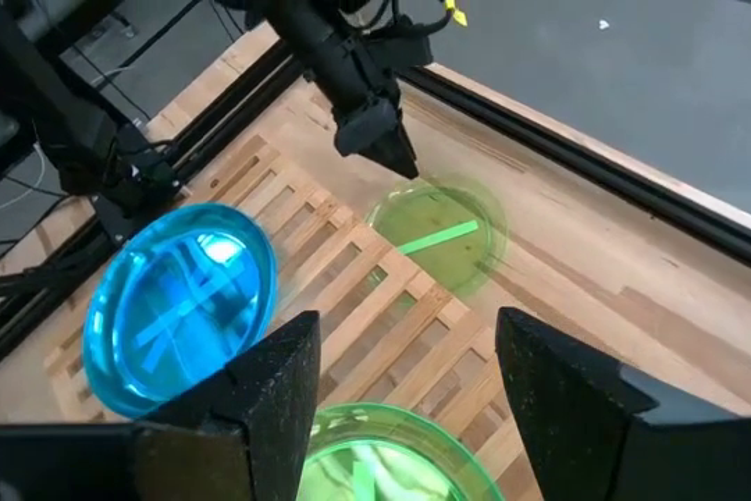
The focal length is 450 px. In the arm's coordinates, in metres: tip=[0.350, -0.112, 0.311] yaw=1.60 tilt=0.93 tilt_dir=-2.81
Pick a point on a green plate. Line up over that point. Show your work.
Green plate: pixel (384, 457)
Where the gripper would land: (494, 423)
Gap right in the image ≈ -0.058 m
Gap up in the image ≈ -0.014 m
Image right, in the arm's axes = (cos(yaw), sin(yaw)) = (cos(1.60), sin(1.60)) = (-0.029, 1.000)
Image up, in the arm's axes = (-sin(yaw), cos(yaw)) = (-1.000, -0.029)
Move = gap right · image right + gap up · image up = -0.058 · (-0.029, 1.000) + (-0.014) · (-1.000, -0.029) = (0.016, -0.058) m
Goal = tip + move = (0.350, -0.112) + (0.016, -0.058) = (0.366, -0.170) m
Distance to move = √(0.016² + (-0.058)²) = 0.060 m
Lined up to begin with (within 0.02 m)? 0.060 ≥ 0.02, so no
